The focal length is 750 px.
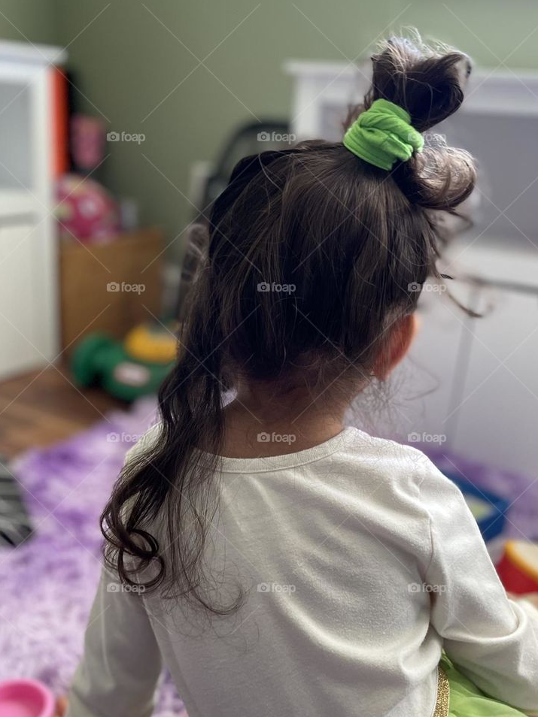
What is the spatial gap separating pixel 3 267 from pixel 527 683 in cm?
147

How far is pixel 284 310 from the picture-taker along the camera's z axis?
49 cm

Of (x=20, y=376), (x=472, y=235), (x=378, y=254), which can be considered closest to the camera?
(x=378, y=254)

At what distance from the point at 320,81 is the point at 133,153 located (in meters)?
0.83

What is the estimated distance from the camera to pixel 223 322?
0.51 m

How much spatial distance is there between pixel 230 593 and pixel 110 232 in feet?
5.33

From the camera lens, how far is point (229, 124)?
190cm

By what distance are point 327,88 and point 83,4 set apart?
0.51 metres

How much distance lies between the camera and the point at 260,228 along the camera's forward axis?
483mm

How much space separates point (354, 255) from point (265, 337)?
0.26ft

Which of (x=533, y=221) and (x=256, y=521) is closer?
(x=256, y=521)

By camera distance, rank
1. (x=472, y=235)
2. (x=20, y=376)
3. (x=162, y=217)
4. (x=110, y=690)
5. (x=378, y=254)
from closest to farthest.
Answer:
1. (x=378, y=254)
2. (x=110, y=690)
3. (x=472, y=235)
4. (x=20, y=376)
5. (x=162, y=217)

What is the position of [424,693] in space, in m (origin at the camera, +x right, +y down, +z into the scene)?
(0.12, 0.25, 0.55)

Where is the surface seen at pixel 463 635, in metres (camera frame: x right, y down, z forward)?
(0.14, 0.21, 0.55)

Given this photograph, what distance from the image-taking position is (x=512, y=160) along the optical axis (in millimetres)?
1617

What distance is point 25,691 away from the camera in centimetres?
82

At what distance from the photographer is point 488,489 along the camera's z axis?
4.06ft

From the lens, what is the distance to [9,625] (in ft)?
3.06

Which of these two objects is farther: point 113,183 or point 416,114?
point 113,183

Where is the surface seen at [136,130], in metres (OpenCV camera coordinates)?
(-0.32, -0.55, 1.83)

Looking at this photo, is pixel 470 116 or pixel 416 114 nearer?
pixel 416 114

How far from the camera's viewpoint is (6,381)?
175 cm

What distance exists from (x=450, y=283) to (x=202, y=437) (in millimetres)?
729
